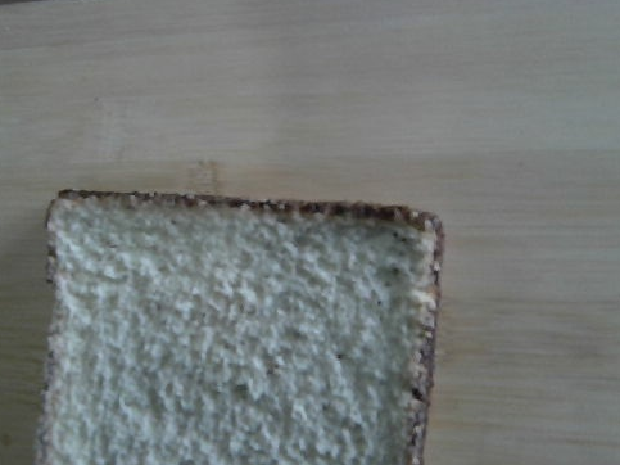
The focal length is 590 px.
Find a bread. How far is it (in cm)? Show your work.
Location: (240, 361)
Opposite edges: (48, 358), (431, 376)
Apparent size = √((431 - 48)² + (376 - 358)²) = 383 px
Real size ≈ 10.8 cm
Depth = focal length · real size / apparent size = 590 · 10.8 / 383 = 16.6 cm
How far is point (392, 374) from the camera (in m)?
0.150
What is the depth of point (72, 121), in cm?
18.8
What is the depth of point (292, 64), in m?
0.174
